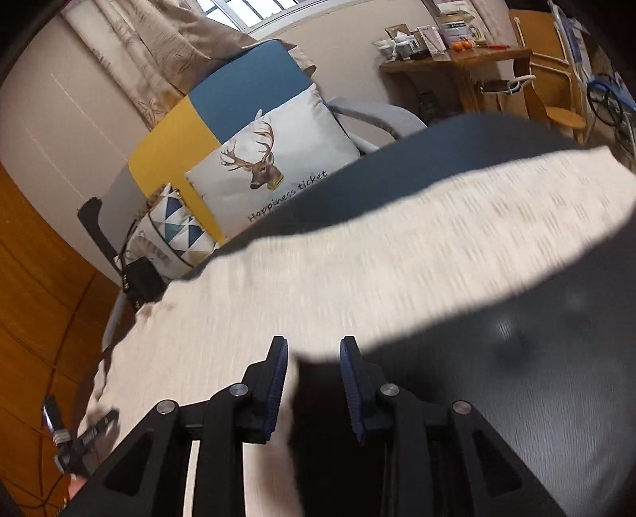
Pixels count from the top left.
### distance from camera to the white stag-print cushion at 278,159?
25.5 inches

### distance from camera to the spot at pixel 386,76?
32.3 inches

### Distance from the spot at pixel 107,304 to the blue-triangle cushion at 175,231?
40.9 inches

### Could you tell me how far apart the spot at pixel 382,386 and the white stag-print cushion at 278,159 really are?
27.5 inches

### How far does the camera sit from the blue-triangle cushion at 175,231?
29.6 inches

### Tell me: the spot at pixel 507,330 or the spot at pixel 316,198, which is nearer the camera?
The spot at pixel 507,330

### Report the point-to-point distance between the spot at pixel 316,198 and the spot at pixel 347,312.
7.4 inches

